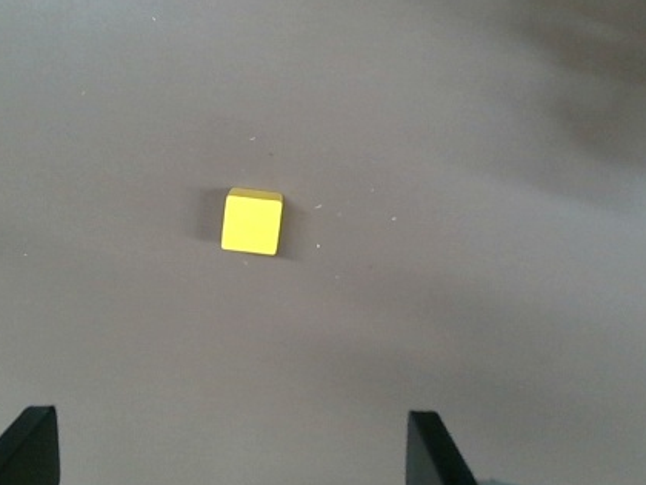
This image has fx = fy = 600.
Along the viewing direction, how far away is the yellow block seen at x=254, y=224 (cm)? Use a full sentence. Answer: Relative to the camera, the yellow block seen at x=254, y=224 sits at a depth of 52.3 centimetres.
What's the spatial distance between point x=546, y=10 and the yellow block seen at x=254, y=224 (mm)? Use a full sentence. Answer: The distance of point x=546, y=10 from the yellow block seen at x=254, y=224 is about 327 millimetres.
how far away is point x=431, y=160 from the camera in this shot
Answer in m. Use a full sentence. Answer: Point x=431, y=160 is at a depth of 0.568 metres.
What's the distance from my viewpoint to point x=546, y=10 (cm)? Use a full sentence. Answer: The camera is separated from point x=546, y=10 by 54.1 centimetres.
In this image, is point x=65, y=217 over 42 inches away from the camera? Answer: nope
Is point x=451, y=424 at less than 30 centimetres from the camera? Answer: nope
